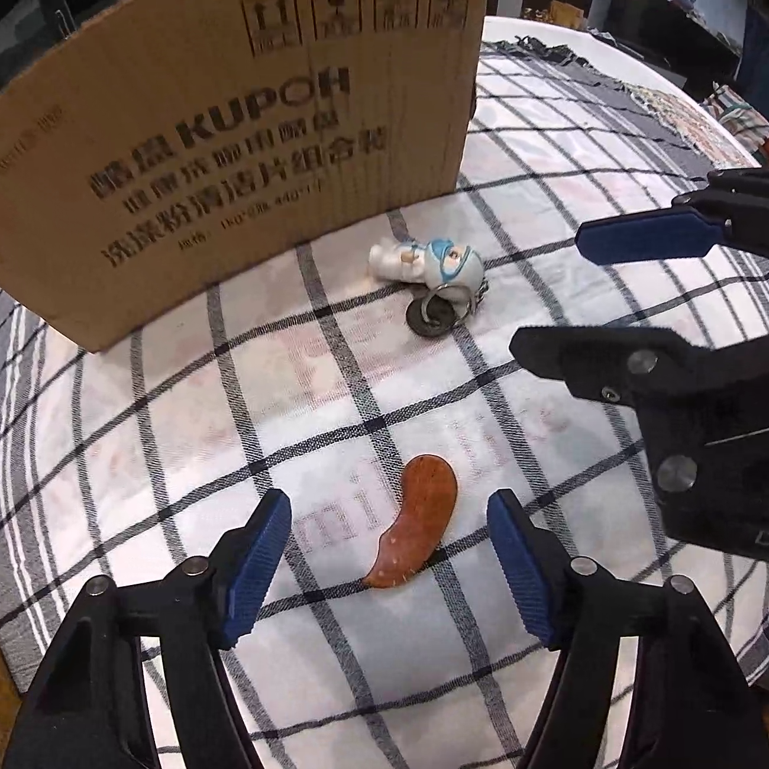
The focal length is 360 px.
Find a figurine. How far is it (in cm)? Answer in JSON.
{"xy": [450, 271], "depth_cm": 14.4}
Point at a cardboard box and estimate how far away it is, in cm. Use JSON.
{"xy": [180, 142], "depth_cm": 8.9}
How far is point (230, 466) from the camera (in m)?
0.145
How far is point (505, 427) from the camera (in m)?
0.149
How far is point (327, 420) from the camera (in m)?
0.150
